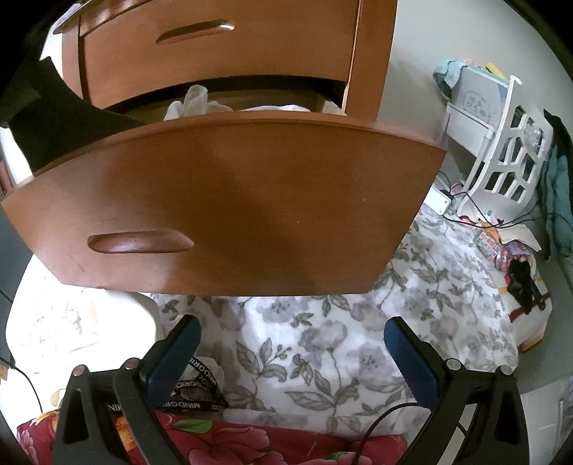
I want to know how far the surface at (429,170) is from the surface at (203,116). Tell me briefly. Roughly 11.5 cm.
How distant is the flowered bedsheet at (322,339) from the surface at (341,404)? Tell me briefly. Around 9.5 cm, point to point.
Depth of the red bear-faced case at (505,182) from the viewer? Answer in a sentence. I can't answer that: there isn't a red bear-faced case in the photo.
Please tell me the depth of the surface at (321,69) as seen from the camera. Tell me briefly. Maybe 19.7 cm.
